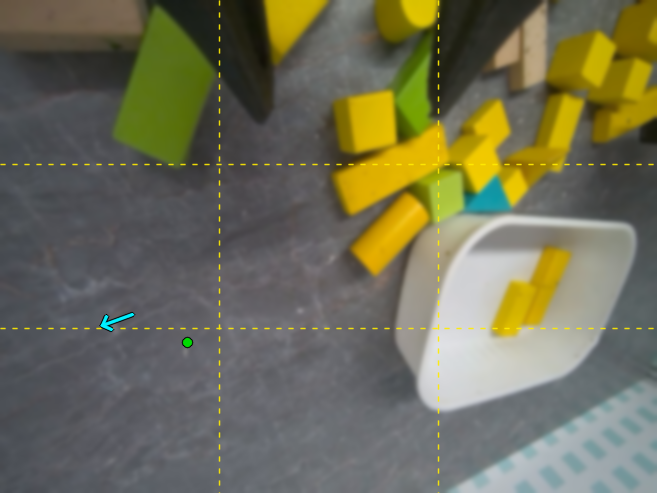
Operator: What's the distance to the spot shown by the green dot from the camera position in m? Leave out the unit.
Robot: 0.211
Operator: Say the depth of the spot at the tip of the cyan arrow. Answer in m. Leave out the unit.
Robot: 0.192
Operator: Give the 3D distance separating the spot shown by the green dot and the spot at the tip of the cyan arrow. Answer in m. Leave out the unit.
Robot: 0.049
